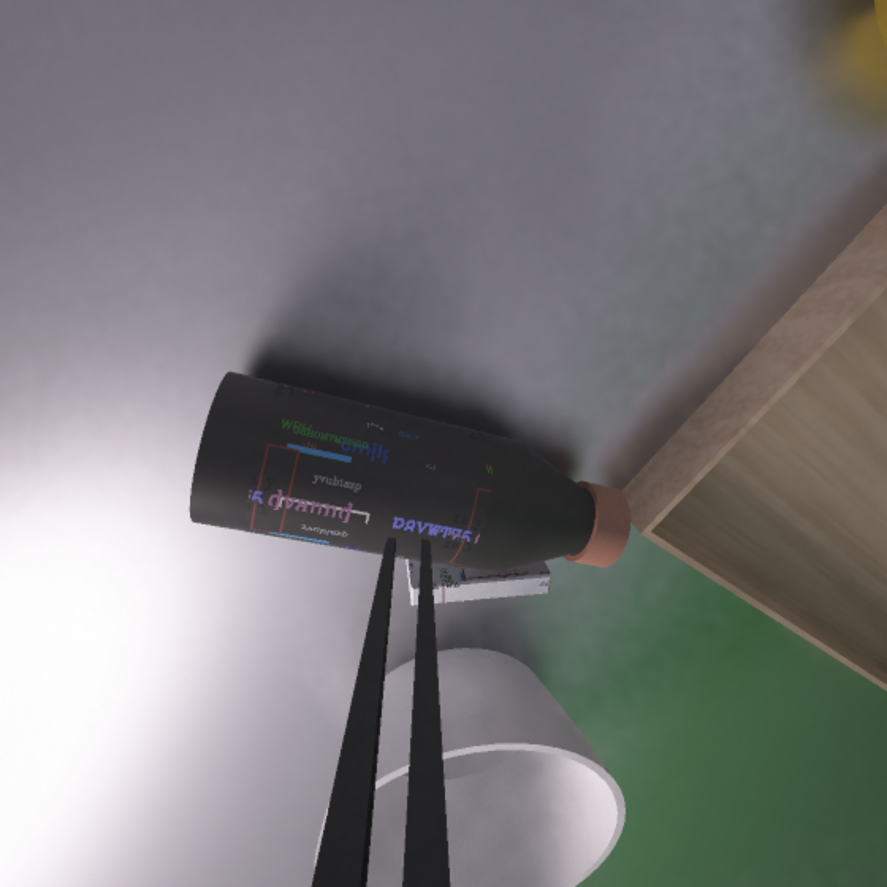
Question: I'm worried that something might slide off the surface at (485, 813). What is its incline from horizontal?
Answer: 74 deg

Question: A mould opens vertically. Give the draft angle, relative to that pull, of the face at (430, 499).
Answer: 68 deg

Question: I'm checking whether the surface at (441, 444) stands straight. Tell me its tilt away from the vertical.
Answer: 23 deg

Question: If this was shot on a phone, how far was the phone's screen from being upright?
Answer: 63 deg

